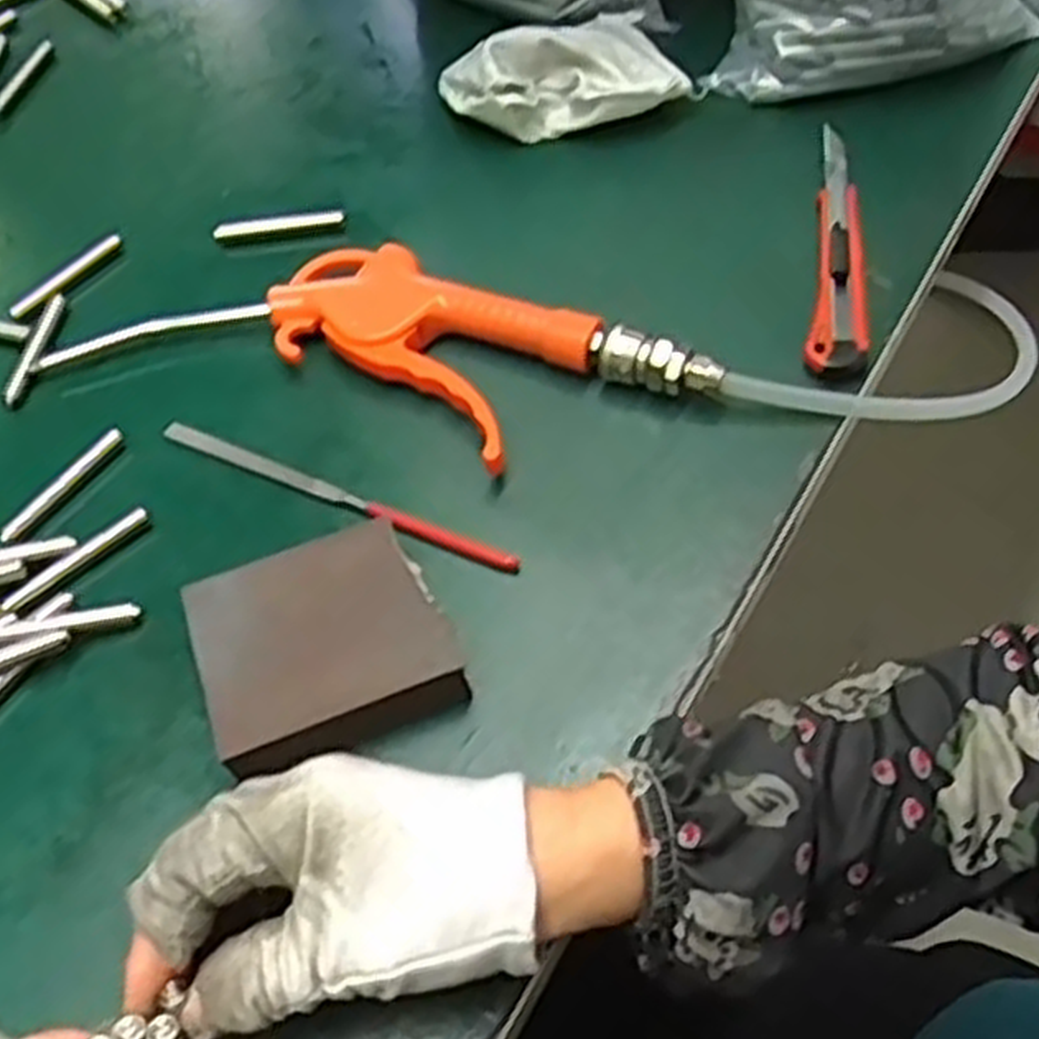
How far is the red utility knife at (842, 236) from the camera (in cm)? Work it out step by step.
Edges: (837, 131), (817, 377)
Actual size across the line of sight: about 10.9 cm
Size in pixels = sqrt((837 - 817)^2 + (377 - 131)^2) = 247 px
Focal length: about 1110 px
Depth = focal length * actual size / size in pixels = 1110 * 10.9 / 247 = 49.0 cm
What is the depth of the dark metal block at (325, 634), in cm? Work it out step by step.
Edges: (205, 705), (448, 619)
Actual size across the line of sight: about 8.9 cm
Size in pixels = sqrt((448 - 205)^2 + (705 - 619)^2) = 258 px
Depth = focal length * actual size / size in pixels = 1110 * 8.9 / 258 = 38.3 cm
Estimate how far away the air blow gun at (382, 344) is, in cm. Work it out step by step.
Edges: (38, 366), (721, 378)
Actual size across the line of sight: about 28.1 cm
Size in pixels = sqrt((721 - 38)^2 + (378 - 366)^2) = 683 px
Depth = focal length * actual size / size in pixels = 1110 * 28.1 / 683 = 45.7 cm
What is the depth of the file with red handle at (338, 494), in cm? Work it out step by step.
Edges: (165, 428), (520, 570)
Actual size across the line of sight: about 14.8 cm
Size in pixels = sqrt((520 - 165)^2 + (570 - 428)^2) = 382 px
Depth = focal length * actual size / size in pixels = 1110 * 14.8 / 382 = 43.0 cm
